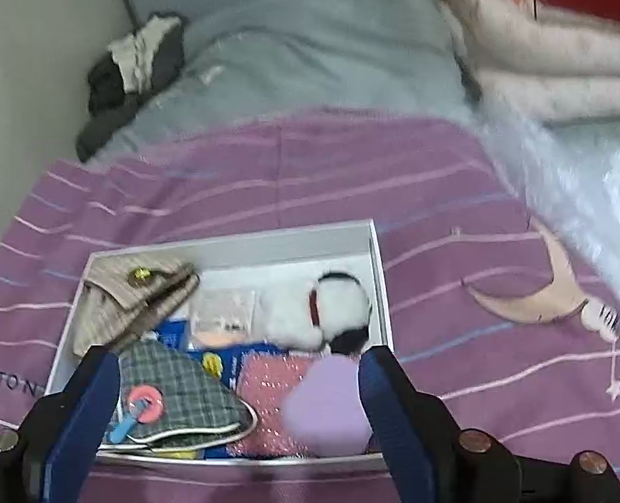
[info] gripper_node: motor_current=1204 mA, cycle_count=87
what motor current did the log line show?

1204 mA

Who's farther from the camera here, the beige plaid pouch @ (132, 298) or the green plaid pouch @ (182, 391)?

The beige plaid pouch

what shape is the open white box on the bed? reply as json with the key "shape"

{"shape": "rectangular"}

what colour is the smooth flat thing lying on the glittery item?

it's a light purple, like lavender.

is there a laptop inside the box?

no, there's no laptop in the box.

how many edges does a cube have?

12 edges

